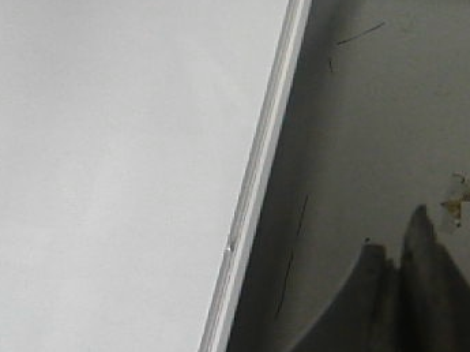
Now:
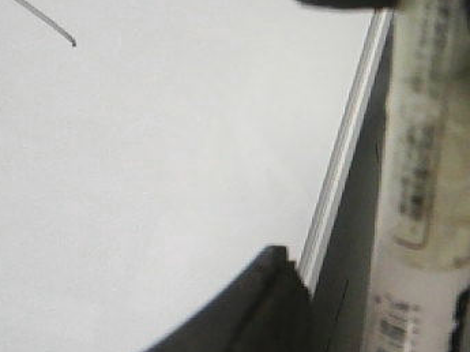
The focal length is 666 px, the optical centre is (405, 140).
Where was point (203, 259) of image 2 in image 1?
[142, 167]
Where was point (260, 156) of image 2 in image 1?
[196, 59]
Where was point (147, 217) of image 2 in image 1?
[76, 124]
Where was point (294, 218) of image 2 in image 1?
[238, 124]
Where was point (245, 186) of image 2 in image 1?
[182, 91]
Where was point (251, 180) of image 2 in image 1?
[188, 85]
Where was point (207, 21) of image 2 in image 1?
out of view
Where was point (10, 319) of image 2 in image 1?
out of view
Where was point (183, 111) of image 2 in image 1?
[106, 10]
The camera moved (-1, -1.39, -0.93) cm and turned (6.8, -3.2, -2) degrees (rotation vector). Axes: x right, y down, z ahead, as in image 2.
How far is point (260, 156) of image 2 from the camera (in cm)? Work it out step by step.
Match in image 1: (196, 59)
Lens distortion: small
With the camera's turn undone = (196, 59) rotated by (-6.8, 3.2, 2) degrees = (239, 133)
Disparity in y = 133 - 156 = -23 px
Pixels from centre = 133 - 140 = -7 px
Depth = (focal length * move down - pixels from centre * move ahead) / disparity = (666 * (-1.39) - (-7) * (-0.93)) / (-23) = (-925.74 - 6.51) / (-23) = -932.25 / (-23) = 40.5 cm
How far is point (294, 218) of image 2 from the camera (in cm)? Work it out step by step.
Match in image 1: (238, 124)
Lens distortion: small
With the camera's turn undone = (238, 124) rotated by (-6.8, 3.2, 2) degrees = (276, 198)
Disparity in y = 198 - 218 = -20 px
Pixels from centre = 198 - 140 = 58 px
Depth = (focal length * move down - pixels from centre * move ahead) / disparity = (666 * (-1.39) - 58 * (-0.93)) / (-20) = (-925.74 - (-53.94)) / (-20) = -871.8 / (-20) = 43.6 cm
